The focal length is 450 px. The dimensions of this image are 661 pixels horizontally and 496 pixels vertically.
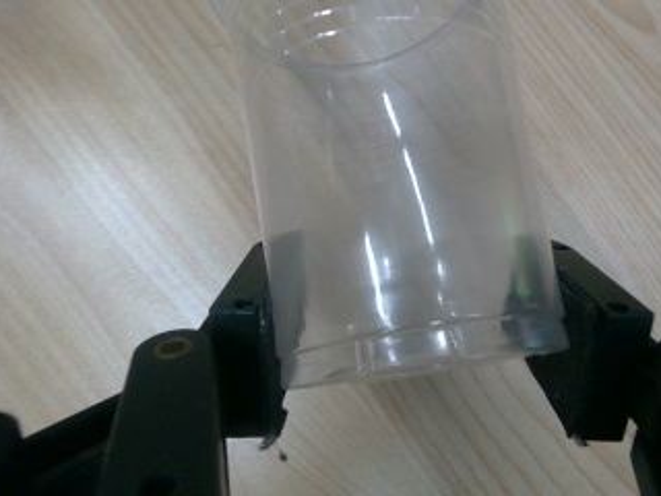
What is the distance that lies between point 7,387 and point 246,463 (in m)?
0.085

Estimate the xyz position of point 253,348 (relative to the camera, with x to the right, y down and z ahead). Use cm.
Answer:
(-1.3, 1.6, 7.5)

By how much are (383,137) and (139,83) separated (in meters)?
0.122

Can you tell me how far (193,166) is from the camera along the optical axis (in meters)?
0.163

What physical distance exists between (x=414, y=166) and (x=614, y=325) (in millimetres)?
41

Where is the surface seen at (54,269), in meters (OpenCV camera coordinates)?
(-0.094, 0.007, 0.161)

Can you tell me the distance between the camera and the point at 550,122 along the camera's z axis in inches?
6.59

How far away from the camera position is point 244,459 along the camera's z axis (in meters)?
0.161

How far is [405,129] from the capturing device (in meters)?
0.076

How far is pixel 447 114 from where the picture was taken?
0.253ft

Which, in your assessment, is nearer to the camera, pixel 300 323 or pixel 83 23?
pixel 300 323

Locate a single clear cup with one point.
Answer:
(391, 195)

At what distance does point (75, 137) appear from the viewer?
162mm

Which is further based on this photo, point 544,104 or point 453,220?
point 544,104

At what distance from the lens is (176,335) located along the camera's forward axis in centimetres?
7.3

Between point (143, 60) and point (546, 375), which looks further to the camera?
point (143, 60)

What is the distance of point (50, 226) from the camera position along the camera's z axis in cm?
16.1

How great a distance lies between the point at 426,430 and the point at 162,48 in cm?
16.8
